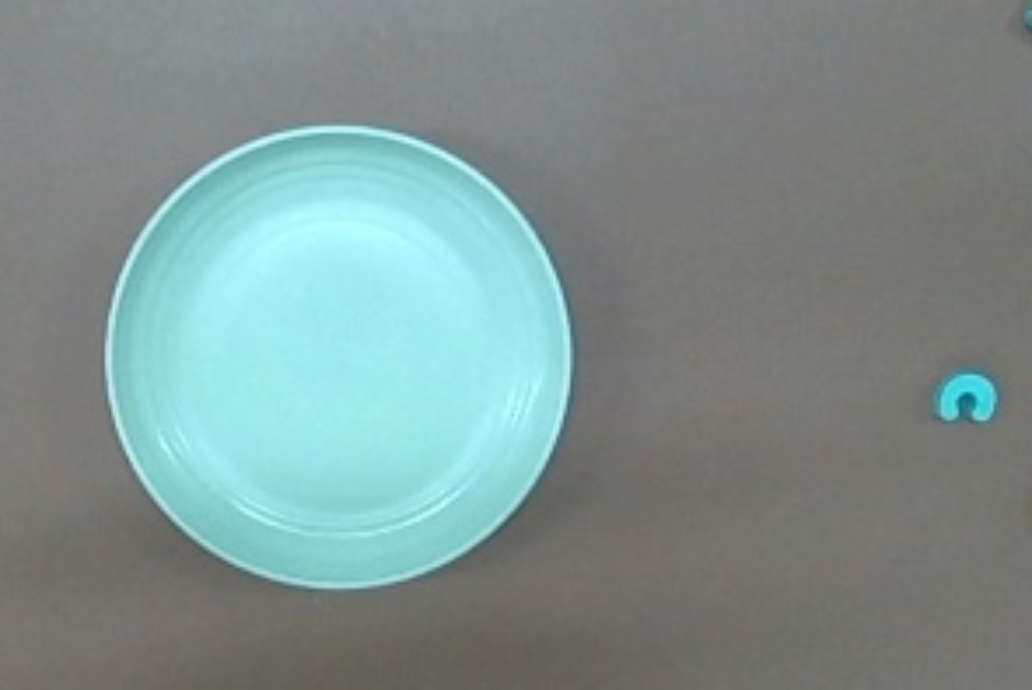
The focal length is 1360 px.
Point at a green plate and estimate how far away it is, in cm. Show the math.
Pixel: (337, 316)
Opposite edges: (106, 357), (568, 357)
Span in the image = 568 - 106 = 462 px
Physical span ~ 19.5 cm
Depth = focal length * physical span / span in the image = 1360 * 19.5 / 462 = 57.4 cm
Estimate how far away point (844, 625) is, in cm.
62.0
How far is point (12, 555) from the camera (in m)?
0.618
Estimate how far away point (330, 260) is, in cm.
58.1
